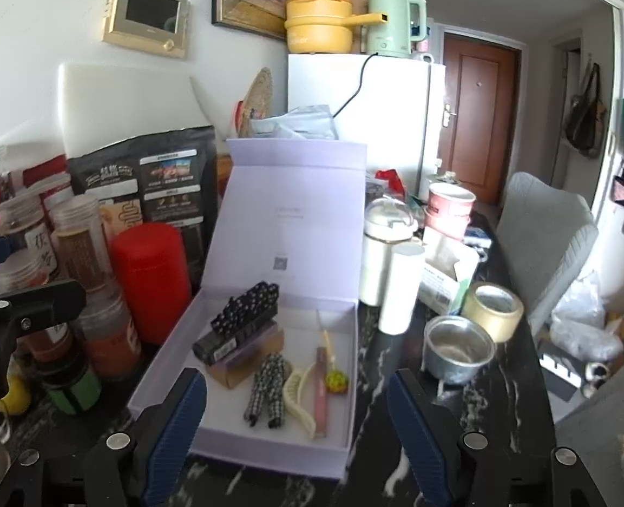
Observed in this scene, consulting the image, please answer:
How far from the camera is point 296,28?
89.6 cm

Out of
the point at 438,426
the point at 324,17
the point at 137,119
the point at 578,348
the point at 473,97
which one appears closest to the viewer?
the point at 438,426

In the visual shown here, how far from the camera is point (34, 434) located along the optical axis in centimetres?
25.2

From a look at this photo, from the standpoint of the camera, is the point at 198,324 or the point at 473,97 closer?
the point at 198,324

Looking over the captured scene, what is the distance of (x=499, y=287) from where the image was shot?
504mm

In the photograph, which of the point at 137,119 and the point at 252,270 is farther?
the point at 137,119

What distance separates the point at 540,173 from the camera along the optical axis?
2.52m

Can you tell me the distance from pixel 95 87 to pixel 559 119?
323.5 cm

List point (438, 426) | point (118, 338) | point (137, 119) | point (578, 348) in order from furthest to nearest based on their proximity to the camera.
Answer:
point (578, 348)
point (137, 119)
point (118, 338)
point (438, 426)

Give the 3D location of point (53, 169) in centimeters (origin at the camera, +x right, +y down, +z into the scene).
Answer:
(-38.9, -14.1, 38.5)

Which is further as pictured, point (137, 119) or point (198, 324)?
point (137, 119)

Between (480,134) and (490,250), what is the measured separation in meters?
3.22

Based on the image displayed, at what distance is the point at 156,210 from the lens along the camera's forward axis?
1.487ft

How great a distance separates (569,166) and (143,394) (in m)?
2.67

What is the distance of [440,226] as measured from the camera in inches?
21.03

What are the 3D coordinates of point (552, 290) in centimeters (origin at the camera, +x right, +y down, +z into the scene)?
(44.5, 5.6, 49.7)

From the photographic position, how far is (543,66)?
223.6cm

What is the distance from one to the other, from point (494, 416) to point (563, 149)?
9.227 ft

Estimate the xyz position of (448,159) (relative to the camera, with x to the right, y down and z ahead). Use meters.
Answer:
(1.574, -1.110, 3.531)

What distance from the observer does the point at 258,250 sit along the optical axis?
47.3 cm

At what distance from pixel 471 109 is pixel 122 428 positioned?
3971mm

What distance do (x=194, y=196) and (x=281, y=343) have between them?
24.7cm

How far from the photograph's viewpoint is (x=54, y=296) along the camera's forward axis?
0.11 meters
